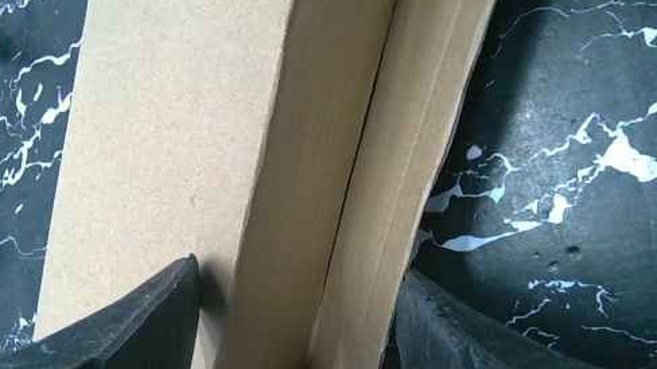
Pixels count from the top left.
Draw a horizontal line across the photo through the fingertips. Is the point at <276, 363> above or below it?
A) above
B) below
B)
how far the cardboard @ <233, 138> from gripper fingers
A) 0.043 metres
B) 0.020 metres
A)
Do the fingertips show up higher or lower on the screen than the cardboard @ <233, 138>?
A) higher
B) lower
B)
